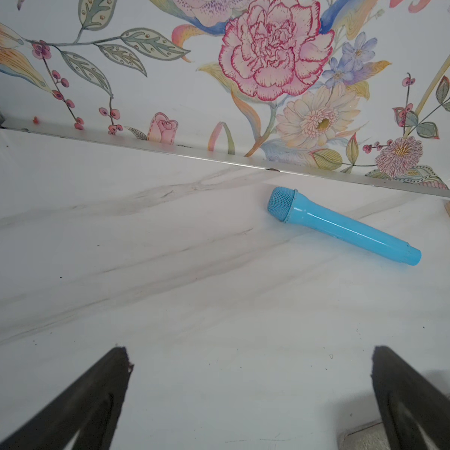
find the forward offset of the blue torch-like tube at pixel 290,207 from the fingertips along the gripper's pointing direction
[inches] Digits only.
10
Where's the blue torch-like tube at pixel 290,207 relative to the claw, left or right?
right
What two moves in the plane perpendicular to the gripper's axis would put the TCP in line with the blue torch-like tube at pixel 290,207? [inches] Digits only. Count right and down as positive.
[2, 2]
